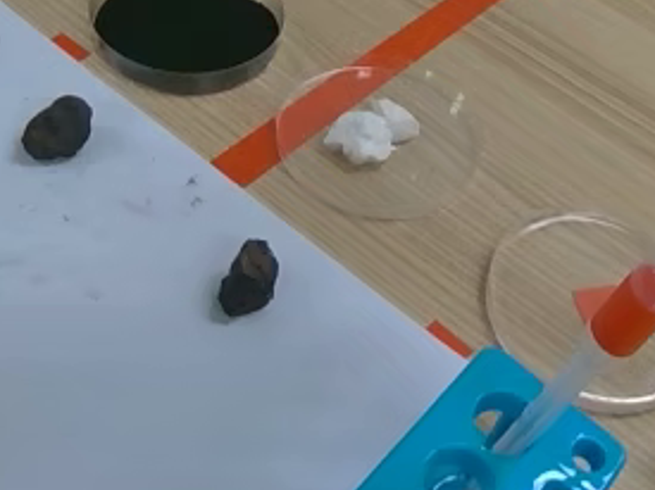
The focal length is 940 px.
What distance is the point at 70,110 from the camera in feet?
1.262

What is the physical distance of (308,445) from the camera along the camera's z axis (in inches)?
13.14

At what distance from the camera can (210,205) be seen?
38.9 cm

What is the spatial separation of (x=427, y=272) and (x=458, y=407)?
0.123 meters

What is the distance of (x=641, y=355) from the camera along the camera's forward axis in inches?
14.52

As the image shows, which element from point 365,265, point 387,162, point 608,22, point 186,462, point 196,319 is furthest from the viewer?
point 608,22

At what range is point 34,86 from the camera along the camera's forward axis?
0.416 m

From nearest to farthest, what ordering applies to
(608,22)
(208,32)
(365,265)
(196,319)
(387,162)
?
(196,319)
(365,265)
(387,162)
(208,32)
(608,22)

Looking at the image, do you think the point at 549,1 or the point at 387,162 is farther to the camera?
the point at 549,1

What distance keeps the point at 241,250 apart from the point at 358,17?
0.571 ft

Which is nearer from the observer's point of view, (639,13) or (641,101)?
(641,101)

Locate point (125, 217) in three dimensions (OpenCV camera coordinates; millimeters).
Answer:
(-79, -12, 381)

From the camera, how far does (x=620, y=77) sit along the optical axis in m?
0.467

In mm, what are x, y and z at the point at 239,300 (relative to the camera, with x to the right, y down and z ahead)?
(-32, 20, 353)

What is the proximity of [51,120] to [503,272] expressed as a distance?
19.3 centimetres

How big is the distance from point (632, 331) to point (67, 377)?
0.212 m

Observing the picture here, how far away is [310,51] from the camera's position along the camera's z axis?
17.78 inches

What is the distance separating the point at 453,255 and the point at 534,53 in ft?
0.468

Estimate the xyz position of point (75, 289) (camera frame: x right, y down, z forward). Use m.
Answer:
(-0.092, 0.015, 0.360)

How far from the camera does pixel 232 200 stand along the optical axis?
392mm

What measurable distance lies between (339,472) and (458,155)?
0.520 feet

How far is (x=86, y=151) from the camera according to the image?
1.307ft

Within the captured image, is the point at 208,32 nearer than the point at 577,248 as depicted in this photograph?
No
